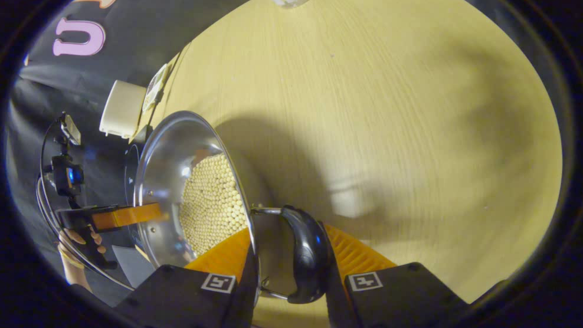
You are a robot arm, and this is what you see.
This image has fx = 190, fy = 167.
Of point 327,237 and the pot at 163,169, is the latter farther from the camera?
yes
Say whether point 287,145 is located less than 14 inches from the camera that shot this.
yes
Point 346,177 and point 206,173: distance?
7.4 inches
Could you estimate how far point 206,173 is from the camera?
9.6 inches
Pick the farther one: point 346,177 or point 395,203.
point 346,177
How far is point 341,152 from where the picture was taken?
6.4 inches
